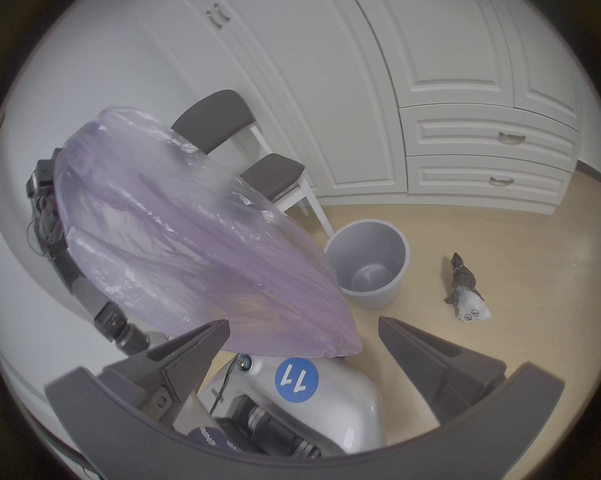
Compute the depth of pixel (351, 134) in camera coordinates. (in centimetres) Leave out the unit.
52.7
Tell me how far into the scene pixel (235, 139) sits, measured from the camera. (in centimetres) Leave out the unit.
75.3
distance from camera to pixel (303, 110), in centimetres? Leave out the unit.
51.4
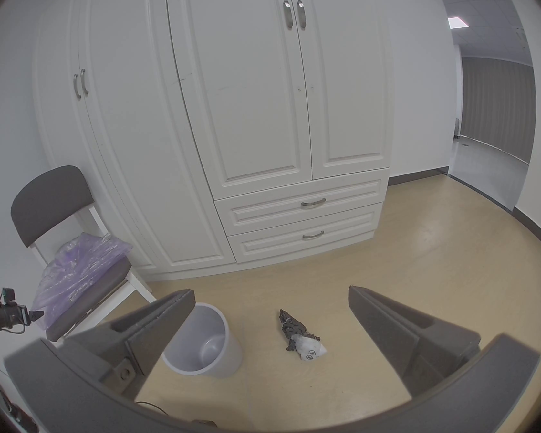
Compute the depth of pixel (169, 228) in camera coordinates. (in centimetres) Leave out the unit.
67.1
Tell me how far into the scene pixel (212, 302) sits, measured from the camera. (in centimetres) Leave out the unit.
74.6
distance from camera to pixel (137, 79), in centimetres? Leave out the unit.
34.6
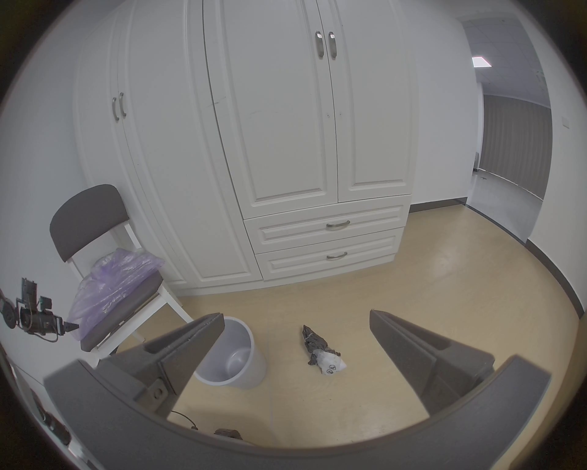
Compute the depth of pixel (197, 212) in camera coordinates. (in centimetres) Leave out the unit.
58.7
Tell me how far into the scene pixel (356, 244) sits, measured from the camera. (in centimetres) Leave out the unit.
77.6
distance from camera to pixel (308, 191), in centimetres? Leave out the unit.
60.2
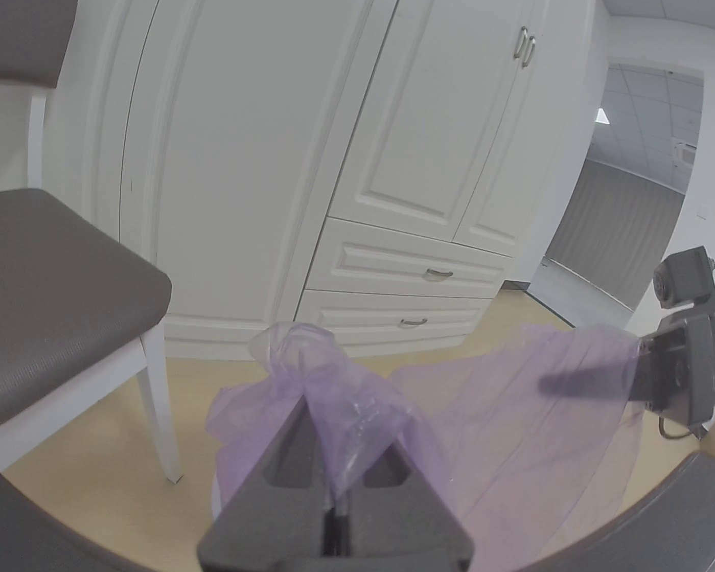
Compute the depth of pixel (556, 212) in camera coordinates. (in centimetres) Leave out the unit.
197.8
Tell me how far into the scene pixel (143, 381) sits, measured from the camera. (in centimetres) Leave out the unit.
22.8
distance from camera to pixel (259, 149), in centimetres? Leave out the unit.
40.6
